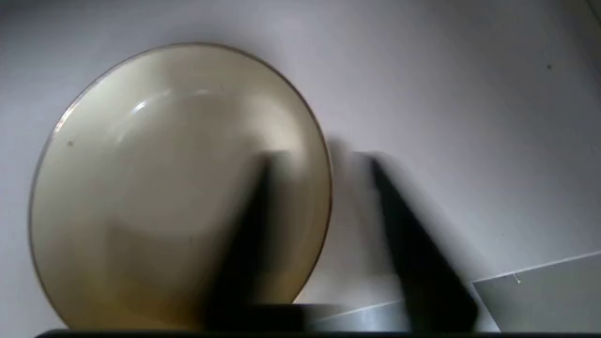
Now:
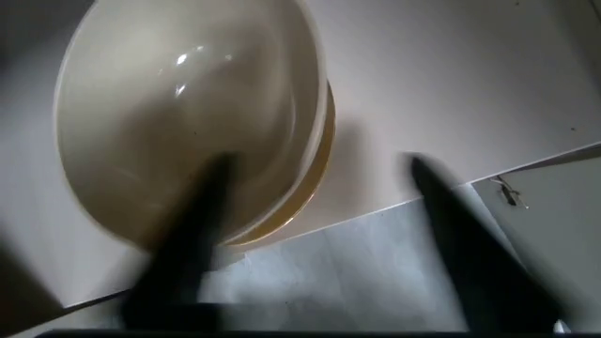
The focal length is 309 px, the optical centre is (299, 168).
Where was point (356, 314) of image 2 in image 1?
out of view
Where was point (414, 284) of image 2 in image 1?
out of view
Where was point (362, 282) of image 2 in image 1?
out of view
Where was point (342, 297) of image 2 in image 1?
out of view
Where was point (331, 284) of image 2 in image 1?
out of view
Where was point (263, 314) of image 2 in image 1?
out of view
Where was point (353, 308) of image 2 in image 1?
out of view
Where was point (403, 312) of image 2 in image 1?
out of view
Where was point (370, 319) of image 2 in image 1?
out of view
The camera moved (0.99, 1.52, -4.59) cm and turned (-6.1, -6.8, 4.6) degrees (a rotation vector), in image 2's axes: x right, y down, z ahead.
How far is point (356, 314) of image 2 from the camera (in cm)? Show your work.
In image 1: out of view, so can't triangulate
Depth ≈ 57.0 cm
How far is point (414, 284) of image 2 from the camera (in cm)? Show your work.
In image 1: out of view, so can't triangulate
Depth ≈ 54.3 cm
